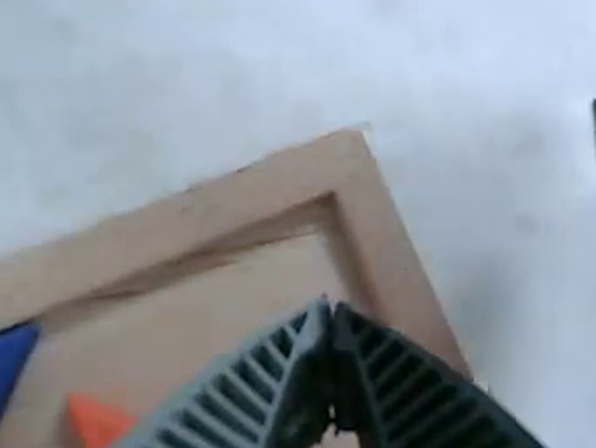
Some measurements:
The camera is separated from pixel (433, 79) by 6.0 inches.
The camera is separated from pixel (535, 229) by 5.9 inches.
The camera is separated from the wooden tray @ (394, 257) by 5.5 inches.
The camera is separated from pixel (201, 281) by 5.5 inches.
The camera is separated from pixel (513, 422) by 3.7 inches.
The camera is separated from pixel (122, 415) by 5.3 inches.
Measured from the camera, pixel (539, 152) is 6.0 inches away.
